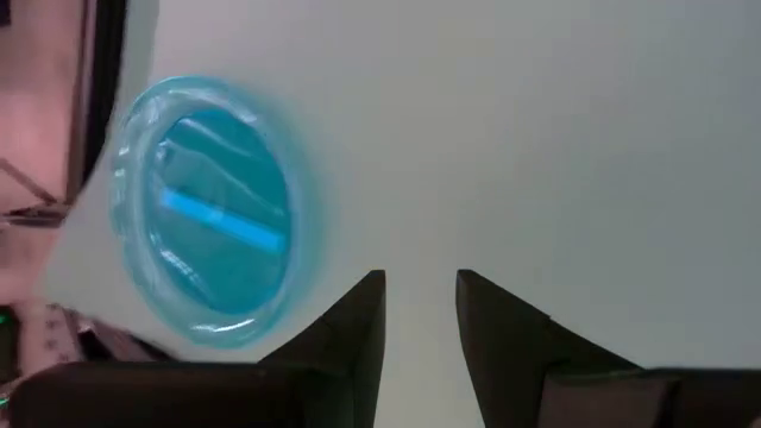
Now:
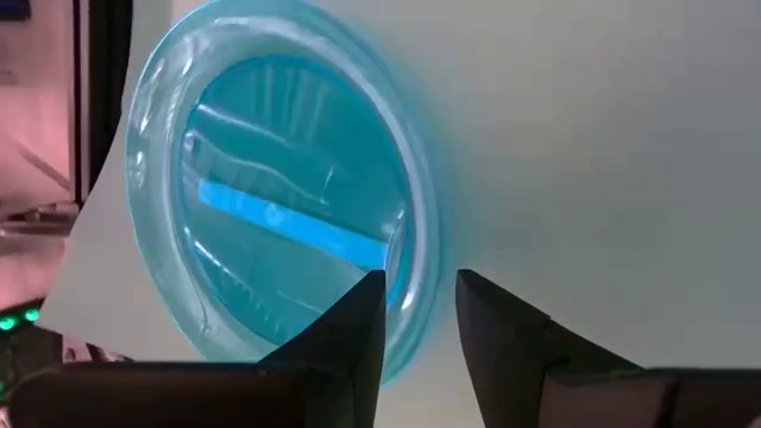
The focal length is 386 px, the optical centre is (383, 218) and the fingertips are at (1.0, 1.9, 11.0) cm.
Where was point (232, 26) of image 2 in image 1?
[179, 95]
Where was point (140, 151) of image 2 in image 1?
[123, 168]
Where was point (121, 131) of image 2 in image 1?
[109, 154]
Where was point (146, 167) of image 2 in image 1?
[126, 178]
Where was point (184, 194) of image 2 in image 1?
[151, 199]
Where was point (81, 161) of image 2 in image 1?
[74, 172]
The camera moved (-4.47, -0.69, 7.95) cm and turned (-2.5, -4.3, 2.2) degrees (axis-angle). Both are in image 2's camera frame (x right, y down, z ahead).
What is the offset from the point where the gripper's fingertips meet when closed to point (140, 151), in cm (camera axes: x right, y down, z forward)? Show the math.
Same point in image 1: (123, 168)
Lens distortion: too large to triangulate
Depth ≈ 16.9 cm
Right of the camera ≈ -10.8 cm
Down from the camera ≈ -2.9 cm
From the fingertips = (right, down, depth) - fingertips = (-10.8, -2.9, 16.9) - (1.0, 1.9, 11.0) = (-11.8, -4.8, 5.9) cm
Would the fingertips close on that exact spot? no
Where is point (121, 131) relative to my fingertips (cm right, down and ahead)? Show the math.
Same point in image 1: (109, 154)
Lens distortion: too large to triangulate
Depth ≈ 17.4 cm
Right of the camera ≈ -12.0 cm
Down from the camera ≈ -4.0 cm
From the fingertips = (right, down, depth) - fingertips = (-12.0, -4.0, 17.4) - (1.0, 1.9, 11.0) = (-13.0, -5.9, 6.4) cm
Would the fingertips close on that exact spot? no
